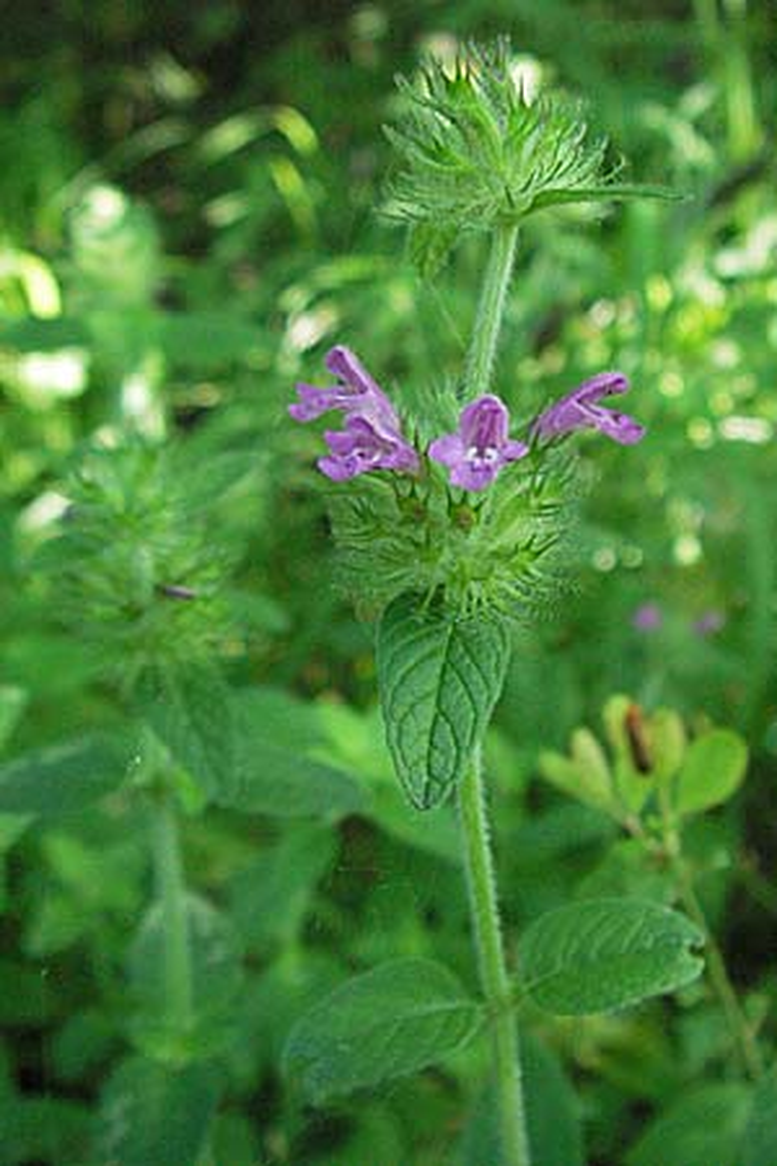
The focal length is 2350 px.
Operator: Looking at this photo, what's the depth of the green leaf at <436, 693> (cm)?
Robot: 26.2
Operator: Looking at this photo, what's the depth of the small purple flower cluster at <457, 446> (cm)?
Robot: 26.1
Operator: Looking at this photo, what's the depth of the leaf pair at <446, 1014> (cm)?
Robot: 29.4
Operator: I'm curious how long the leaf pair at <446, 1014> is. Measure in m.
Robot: 0.053
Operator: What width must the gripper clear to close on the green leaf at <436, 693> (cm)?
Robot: 1.3
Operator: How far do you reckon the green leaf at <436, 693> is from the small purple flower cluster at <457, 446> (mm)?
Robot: 28
